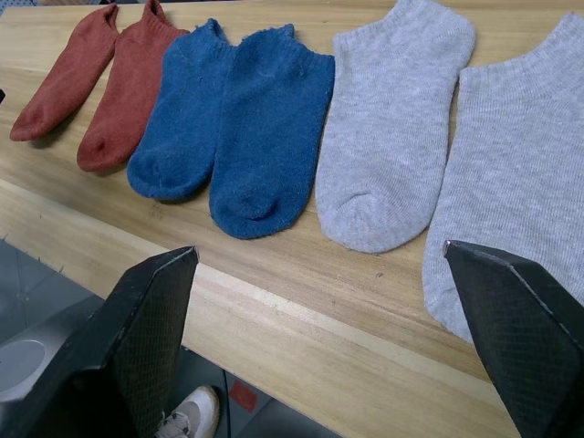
How far does the outer grey sock at 521,183 lie from the point of view of this shot in cm? Round it. Just the number.
Answer: 19
Compare the spot at pixel 550,221 with the spot at pixel 243,218: which one is closer to the camera?
Answer: spot at pixel 550,221
Can you tell how far the spot at pixel 270,279 is from the camera in cm? Round it. Just the number.
Answer: 23
Give the depth of the spot at pixel 290,184 relative to the camera. In cm, please. Round it. Just the number.
Answer: 24
Report the depth value at the spot at pixel 124,161. In cm, please. Round it. Just the number.
Answer: 32
What's the camera's distance to the spot at pixel 21,200 in cm? Round it. Just the number.
Answer: 37
Kindly provide the distance between the spot at pixel 270,279 and the outer grey sock at 521,183. In cm, please. Round it. Just the number.
Answer: 15
